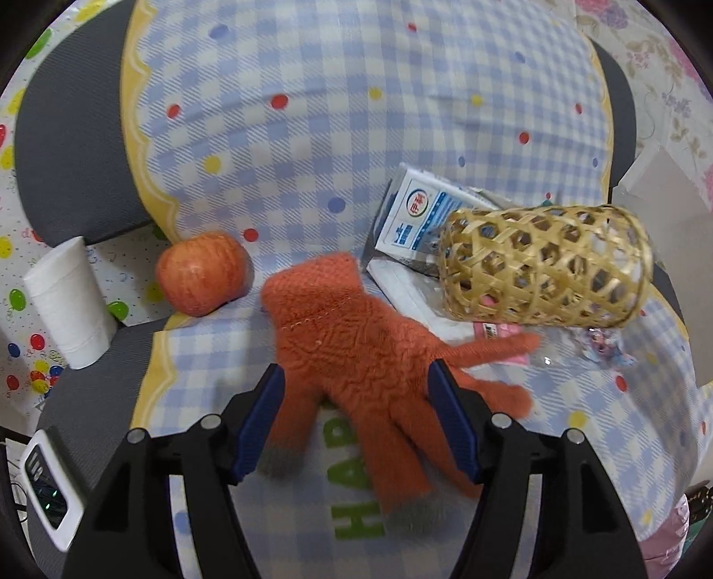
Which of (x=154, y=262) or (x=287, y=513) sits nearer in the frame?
(x=287, y=513)

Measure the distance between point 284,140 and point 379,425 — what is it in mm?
196

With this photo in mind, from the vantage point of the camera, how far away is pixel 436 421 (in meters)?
0.12

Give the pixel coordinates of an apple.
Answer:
(202,272)

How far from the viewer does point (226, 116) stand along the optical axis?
0.493 ft

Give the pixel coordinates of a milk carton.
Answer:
(419, 214)

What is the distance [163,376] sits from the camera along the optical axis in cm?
16.1

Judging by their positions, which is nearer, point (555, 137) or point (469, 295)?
point (469, 295)

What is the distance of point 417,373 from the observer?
0.14 metres

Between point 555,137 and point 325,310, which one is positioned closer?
point 325,310

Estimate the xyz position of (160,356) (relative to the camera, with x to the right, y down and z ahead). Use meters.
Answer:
(-0.153, 0.044, 0.173)

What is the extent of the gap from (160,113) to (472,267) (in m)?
0.24

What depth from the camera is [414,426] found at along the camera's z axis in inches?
4.59

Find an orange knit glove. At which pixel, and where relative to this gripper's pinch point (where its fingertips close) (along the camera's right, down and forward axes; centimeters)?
[351,339], offset (-0.2, -1.2, 3.1)

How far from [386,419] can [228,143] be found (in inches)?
8.27

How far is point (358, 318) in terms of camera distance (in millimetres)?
172

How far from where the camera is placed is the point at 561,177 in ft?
0.82

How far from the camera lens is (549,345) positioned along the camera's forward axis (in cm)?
15.3

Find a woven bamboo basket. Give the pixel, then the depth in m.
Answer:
(544, 267), 0.113 m

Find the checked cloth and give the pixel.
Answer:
(311, 134)

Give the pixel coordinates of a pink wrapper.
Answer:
(495, 332)

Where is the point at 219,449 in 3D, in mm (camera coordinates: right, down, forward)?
(-40, 44, 65)

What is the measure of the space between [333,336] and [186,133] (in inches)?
7.33
